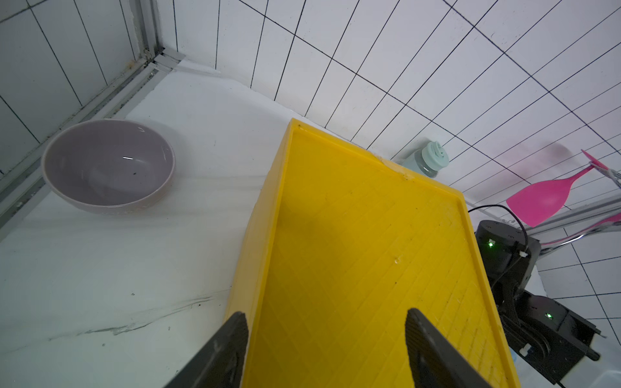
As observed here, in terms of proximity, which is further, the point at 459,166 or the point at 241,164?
the point at 459,166

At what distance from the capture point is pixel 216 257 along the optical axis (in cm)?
30.6

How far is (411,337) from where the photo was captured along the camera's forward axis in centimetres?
8.6

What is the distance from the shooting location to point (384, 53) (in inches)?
16.14

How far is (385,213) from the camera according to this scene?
0.562 feet

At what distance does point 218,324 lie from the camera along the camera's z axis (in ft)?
0.904

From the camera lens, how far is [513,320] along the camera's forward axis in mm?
271

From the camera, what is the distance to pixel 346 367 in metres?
0.111

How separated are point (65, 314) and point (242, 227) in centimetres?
19.5

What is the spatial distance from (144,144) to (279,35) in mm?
294

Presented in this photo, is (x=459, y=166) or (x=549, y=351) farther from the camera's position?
(x=459, y=166)

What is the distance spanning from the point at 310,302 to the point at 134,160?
0.327 m

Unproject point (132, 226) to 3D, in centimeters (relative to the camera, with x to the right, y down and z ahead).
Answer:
(-24.2, 3.8, 27.9)

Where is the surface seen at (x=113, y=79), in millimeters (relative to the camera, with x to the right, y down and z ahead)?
(-363, -189, 379)

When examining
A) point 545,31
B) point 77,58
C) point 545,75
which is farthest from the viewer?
point 545,75

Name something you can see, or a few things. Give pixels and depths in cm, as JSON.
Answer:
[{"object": "lilac bowl", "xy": [107, 167], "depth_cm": 28.4}]

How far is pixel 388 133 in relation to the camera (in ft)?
1.800

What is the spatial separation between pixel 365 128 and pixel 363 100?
0.241 feet
